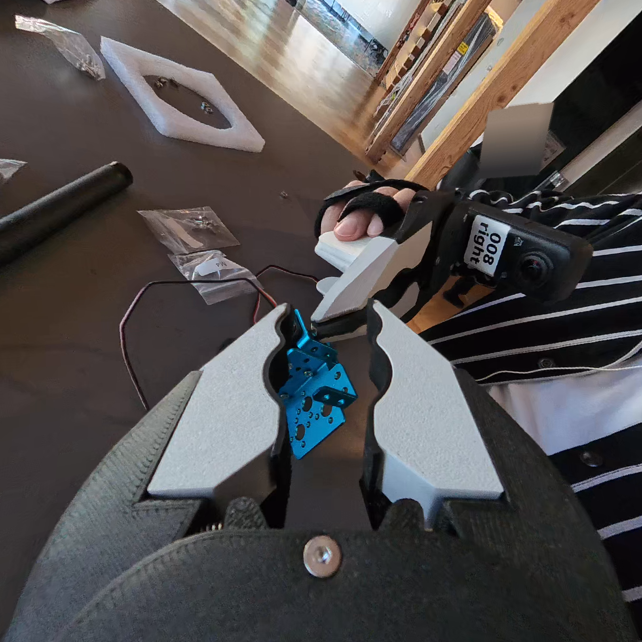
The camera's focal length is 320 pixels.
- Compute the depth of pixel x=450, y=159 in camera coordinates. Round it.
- 220 cm
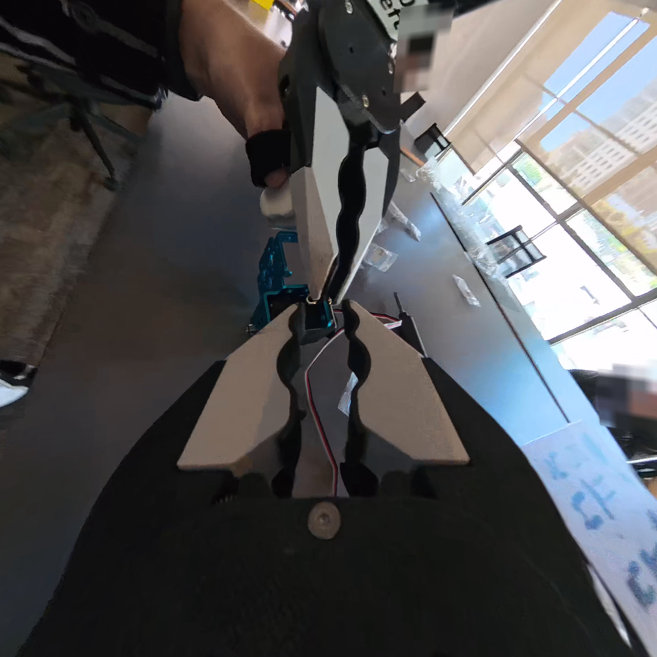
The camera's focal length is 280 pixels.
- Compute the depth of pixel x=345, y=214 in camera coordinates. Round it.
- 17 cm
